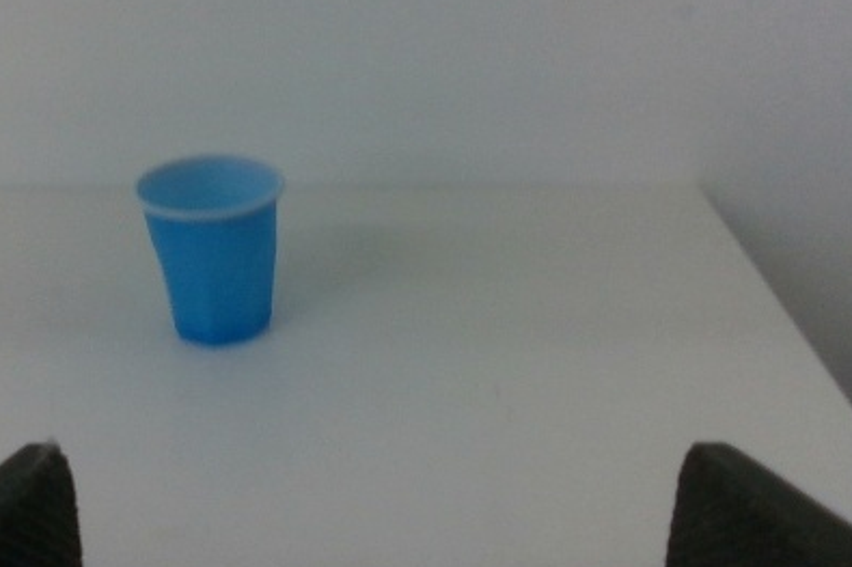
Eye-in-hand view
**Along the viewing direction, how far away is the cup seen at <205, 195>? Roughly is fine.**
approximately 489mm

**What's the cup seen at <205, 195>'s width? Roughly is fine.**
approximately 56mm

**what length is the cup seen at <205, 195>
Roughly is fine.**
approximately 94mm

